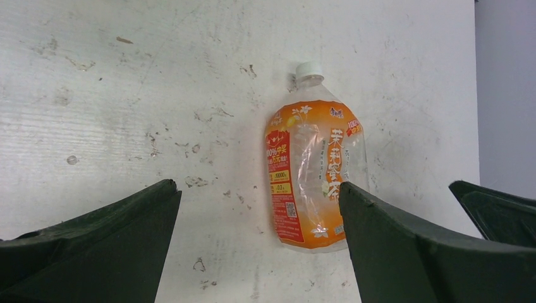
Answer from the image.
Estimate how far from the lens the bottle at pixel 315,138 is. approximately 10.1 inches
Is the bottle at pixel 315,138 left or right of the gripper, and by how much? right 2.0 inches
